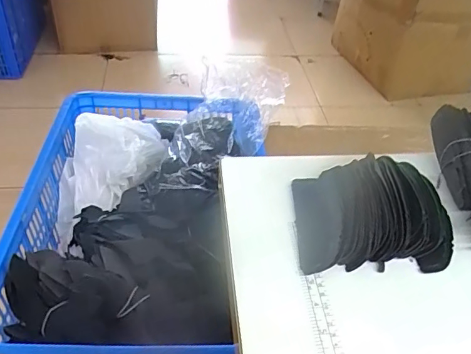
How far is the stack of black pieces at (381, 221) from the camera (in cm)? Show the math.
Opposite edges: (294, 223), (451, 223)
Actual span ≈ 16.3 cm
Span in pixels = 451 - 294 = 157 px
Focal length ≈ 450 px
Depth = focal length * actual span / span in pixels = 450 * 16.3 / 157 = 46.7 cm
